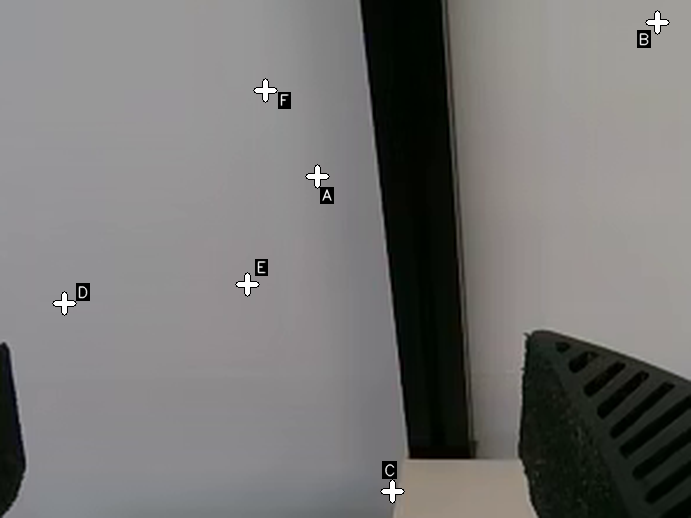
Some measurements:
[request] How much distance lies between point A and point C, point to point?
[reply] Straight line: 24.6 cm.
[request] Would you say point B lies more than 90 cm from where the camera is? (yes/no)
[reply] no
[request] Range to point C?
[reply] I'd estimate 66.2 cm.
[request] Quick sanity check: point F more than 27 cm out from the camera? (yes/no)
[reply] yes
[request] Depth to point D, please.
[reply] Close to 63.5 cm.
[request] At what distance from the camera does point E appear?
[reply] It's about 60.7 cm away.
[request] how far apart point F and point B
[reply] It's about 22.0 cm.
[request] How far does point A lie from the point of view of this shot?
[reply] 56.5 cm from the camera.
